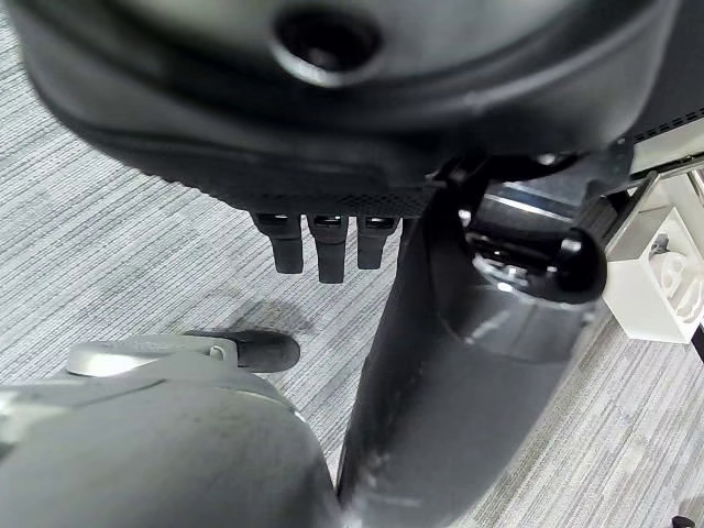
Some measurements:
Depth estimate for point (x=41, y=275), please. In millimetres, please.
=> Maybe 493 millimetres.
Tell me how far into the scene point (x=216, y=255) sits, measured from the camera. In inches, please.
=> Estimated at 22.8 inches.
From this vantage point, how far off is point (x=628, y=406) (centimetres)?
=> Point (x=628, y=406) sits about 95.0 centimetres away.
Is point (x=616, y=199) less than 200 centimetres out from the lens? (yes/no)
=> Yes.
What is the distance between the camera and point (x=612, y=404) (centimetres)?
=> The camera is 92.5 centimetres from point (x=612, y=404).
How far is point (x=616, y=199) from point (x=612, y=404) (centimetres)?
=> roughly 55.6 centimetres
